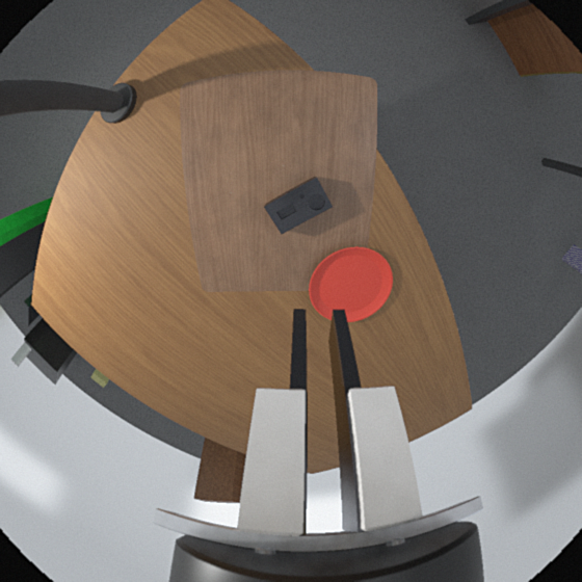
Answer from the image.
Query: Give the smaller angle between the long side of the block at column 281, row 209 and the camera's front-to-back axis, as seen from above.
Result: Around 61 deg.
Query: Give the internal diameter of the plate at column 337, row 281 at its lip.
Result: Around 18 cm.
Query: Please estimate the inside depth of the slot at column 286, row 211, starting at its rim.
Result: Around 1 cm.
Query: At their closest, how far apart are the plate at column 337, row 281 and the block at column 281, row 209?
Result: Around 9 cm.
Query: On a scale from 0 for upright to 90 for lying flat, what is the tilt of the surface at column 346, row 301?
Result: Around 90 deg.
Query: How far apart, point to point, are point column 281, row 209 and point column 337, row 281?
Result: Around 20 cm.
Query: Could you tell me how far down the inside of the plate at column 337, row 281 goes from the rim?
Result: Around 1 cm.
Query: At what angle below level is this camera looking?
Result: Around 59 deg.
